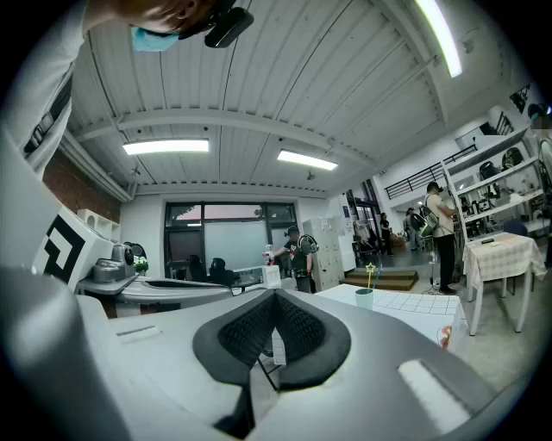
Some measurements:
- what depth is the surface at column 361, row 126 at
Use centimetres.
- 166.3 cm
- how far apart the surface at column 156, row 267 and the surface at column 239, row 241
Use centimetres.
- 197.5 cm
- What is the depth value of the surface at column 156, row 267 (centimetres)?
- 206.2 cm
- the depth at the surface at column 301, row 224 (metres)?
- 3.716 m
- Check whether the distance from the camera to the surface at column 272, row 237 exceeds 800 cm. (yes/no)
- no
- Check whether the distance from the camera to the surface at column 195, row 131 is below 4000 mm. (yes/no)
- yes
